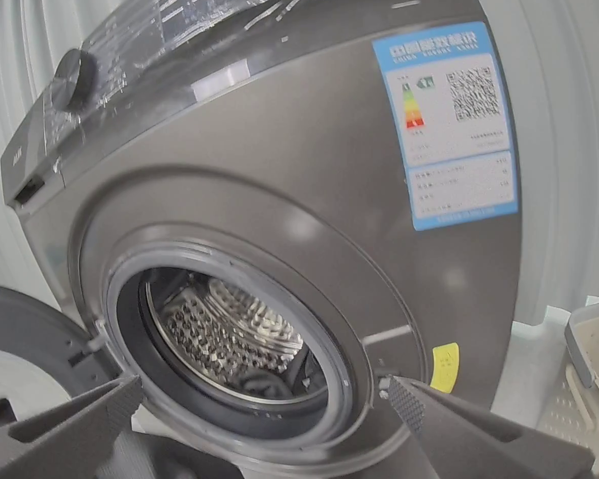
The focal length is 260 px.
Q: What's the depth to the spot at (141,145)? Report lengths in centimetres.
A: 17.9 centimetres.
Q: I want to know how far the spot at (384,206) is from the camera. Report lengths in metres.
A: 0.159 metres.
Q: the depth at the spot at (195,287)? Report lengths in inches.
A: 24.3 inches.
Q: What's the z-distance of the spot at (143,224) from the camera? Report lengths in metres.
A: 0.222 metres.
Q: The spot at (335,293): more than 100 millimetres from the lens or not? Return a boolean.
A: True
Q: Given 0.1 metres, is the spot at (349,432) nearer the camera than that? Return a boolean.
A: False
